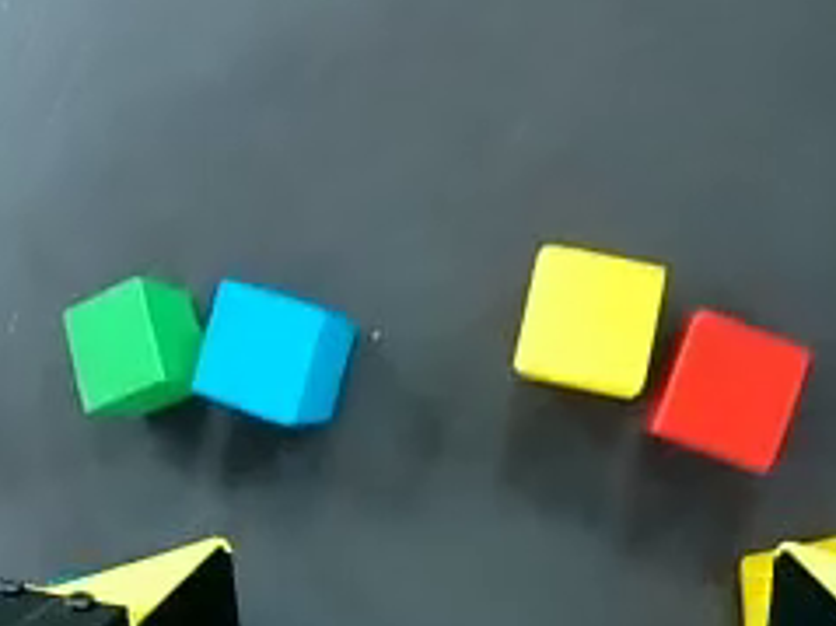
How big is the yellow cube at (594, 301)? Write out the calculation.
True size ≈ 3.2 cm
Endpoints: (576, 386), (605, 252)
Size in the image = √((605 − 576)² + (386 − 252)²) = 137 px
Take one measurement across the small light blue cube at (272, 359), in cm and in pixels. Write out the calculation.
True size ≈ 3.1 cm
Endpoints: (256, 418), (290, 297)
Size in the image = √((290 − 256)² + (418 − 297)²) = 126 px
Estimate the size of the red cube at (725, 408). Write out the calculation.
True size ≈ 3.0 cm
Endpoints: (709, 452), (754, 330)
Size in the image = √((754 − 709)² + (452 − 330)²) = 130 px
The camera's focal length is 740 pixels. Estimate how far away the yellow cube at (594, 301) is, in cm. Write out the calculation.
Depth = focal length × true size / size in the image = 740 × 3.2 / 137 = 17.3 cm
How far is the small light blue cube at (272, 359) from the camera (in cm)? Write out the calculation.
Depth = focal length × true size / size in the image = 740 × 3.1 / 126 = 18.2 cm
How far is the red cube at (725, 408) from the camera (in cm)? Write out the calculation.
Depth = focal length × true size / size in the image = 740 × 3.0 / 130 = 17.1 cm
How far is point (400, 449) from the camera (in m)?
0.198
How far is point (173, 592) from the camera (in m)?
0.083
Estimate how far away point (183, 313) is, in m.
0.201
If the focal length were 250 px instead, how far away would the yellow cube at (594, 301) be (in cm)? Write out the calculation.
Depth = focal length × true size / size in the image = 250 × 3.2 / 137 = 5.8 cm
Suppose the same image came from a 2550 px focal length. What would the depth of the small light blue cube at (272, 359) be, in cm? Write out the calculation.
Depth = focal length × true size / size in the image = 2550 × 3.1 / 126 = 62.7 cm
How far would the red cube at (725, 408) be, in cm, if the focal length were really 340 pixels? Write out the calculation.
Depth = focal length × true size / size in the image = 340 × 3.0 / 130 = 7.8 cm
